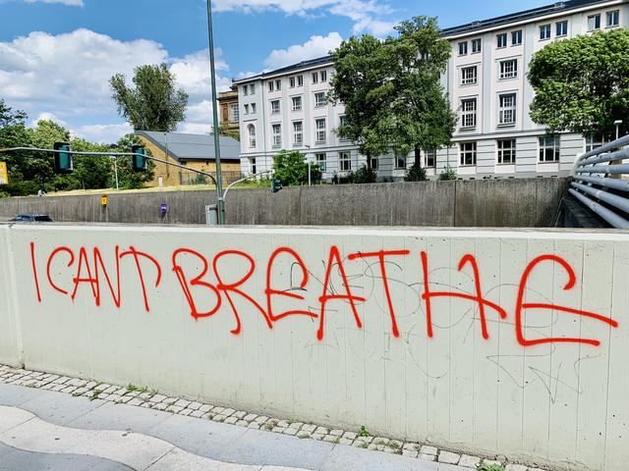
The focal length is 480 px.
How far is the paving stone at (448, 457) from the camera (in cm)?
346.5
